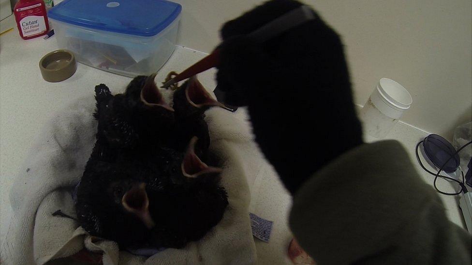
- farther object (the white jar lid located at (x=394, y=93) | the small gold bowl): The small gold bowl.
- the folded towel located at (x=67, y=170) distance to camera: 0.697 m.
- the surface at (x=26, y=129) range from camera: 0.803 m.
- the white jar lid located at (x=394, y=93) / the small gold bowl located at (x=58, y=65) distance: 0.725 m.
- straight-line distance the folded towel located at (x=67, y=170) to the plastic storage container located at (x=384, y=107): 0.591 m.
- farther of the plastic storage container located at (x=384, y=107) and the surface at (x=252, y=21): The plastic storage container located at (x=384, y=107).
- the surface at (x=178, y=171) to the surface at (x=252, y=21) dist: 0.233 m.
